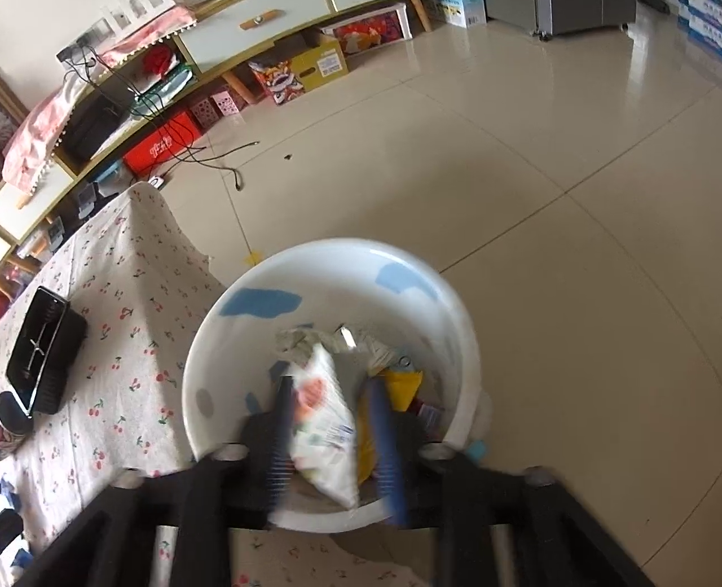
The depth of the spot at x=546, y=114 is 0.704 m.
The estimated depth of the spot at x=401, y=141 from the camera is 0.750 m.
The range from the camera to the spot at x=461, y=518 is 0.057 m.
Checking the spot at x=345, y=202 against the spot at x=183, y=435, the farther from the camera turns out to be the spot at x=345, y=202.
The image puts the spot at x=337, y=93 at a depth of 0.936 m.
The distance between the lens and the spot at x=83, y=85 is 0.647 m.
